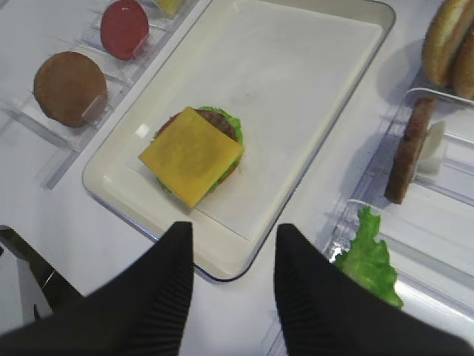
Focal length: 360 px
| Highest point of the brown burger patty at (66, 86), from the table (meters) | 0.10 |
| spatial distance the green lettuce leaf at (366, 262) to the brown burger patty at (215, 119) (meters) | 0.22 |
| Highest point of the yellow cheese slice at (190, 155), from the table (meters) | 0.05 |
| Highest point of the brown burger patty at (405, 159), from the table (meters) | 0.09 |
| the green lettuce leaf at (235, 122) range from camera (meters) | 0.41 |
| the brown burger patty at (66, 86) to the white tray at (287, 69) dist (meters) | 0.28 |
